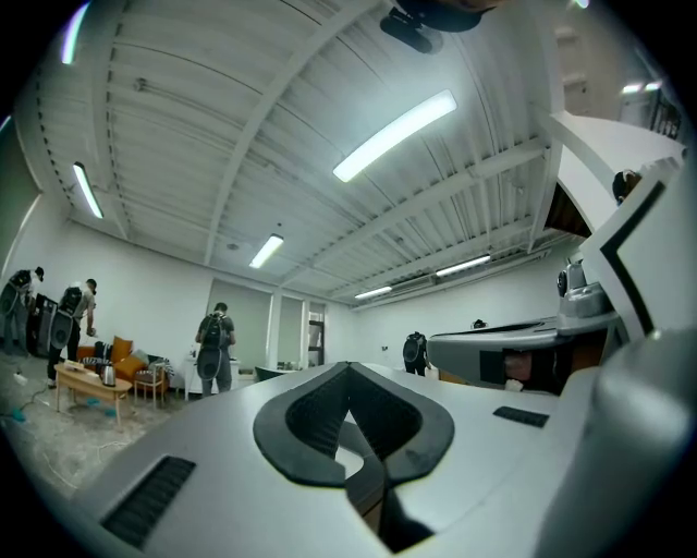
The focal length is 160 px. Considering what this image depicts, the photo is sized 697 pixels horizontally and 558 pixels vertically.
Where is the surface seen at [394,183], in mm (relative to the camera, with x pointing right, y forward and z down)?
(559, 1765, -1149)

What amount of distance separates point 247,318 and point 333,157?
3.780 metres

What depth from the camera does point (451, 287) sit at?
4.138 metres

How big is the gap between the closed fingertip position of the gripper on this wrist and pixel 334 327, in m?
5.426

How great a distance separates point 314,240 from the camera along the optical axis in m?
2.767

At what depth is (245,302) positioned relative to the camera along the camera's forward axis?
3614 millimetres

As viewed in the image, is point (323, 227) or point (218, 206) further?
point (323, 227)

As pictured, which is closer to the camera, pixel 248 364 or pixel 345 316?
pixel 248 364

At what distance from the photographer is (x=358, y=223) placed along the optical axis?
7.961 feet

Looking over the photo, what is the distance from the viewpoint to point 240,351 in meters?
3.185

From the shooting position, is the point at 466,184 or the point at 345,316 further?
the point at 345,316

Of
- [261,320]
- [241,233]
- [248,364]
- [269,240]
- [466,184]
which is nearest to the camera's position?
[466,184]

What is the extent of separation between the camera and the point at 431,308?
14.320ft

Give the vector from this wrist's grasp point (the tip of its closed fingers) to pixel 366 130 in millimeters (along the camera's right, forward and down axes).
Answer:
(160, 1078, -1416)

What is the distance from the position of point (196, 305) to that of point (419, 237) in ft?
15.175

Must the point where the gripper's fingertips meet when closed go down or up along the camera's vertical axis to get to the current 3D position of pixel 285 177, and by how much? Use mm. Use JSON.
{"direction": "up", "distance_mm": 1208}

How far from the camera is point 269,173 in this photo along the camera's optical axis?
151.7 centimetres

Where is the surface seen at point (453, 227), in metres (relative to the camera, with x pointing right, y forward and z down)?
(1.812, 2.474, -0.902)

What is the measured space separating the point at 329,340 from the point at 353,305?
4.628ft

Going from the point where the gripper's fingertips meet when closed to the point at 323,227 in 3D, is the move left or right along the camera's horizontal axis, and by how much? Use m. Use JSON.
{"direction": "left", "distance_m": 0.379}

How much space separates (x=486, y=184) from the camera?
1622mm

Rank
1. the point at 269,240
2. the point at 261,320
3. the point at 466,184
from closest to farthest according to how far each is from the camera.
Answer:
the point at 466,184, the point at 269,240, the point at 261,320

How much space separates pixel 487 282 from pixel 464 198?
286.8cm

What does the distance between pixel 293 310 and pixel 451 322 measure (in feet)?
14.454

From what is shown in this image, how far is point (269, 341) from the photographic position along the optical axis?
12.198 feet

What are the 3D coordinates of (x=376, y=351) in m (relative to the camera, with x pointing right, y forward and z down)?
(0.935, 5.149, 2.380)

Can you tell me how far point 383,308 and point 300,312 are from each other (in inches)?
105.48
